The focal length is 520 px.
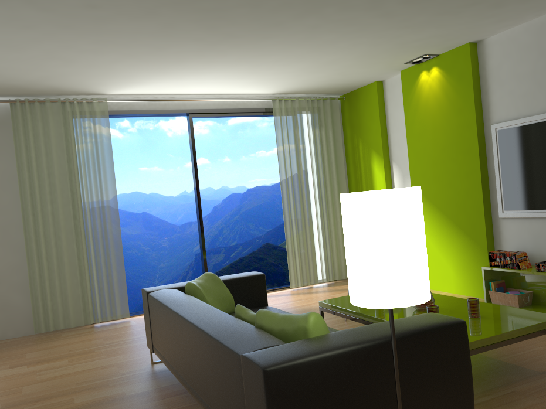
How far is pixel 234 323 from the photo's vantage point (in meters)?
2.67

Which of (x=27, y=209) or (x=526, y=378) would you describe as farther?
(x=27, y=209)

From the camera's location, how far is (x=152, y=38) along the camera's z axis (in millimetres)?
4233

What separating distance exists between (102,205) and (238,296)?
2.51 m

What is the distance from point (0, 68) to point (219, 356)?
3.67 meters

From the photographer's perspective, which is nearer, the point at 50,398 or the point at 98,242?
the point at 50,398

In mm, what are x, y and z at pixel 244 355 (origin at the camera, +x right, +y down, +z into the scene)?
(-114, 614, 2102)

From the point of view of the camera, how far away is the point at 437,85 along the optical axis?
18.8ft

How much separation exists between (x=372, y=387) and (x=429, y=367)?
30 cm

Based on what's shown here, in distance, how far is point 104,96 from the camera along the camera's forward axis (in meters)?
6.13

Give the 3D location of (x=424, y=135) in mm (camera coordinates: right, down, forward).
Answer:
(1743, -800, 5981)

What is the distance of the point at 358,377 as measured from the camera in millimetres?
2076

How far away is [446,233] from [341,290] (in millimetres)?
1558

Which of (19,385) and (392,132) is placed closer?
(19,385)

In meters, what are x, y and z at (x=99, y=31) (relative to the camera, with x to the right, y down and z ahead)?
(-1.31, -1.31, 3.96)

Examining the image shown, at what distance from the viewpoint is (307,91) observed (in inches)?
275

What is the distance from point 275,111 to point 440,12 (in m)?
3.06

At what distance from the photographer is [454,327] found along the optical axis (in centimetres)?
230

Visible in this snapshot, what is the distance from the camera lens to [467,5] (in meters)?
4.15

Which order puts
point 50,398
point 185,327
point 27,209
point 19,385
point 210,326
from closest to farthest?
1. point 210,326
2. point 185,327
3. point 50,398
4. point 19,385
5. point 27,209

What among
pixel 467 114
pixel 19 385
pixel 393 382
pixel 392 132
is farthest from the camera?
pixel 392 132

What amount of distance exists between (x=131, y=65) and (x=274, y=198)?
8.27m

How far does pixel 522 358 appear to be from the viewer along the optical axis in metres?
3.52
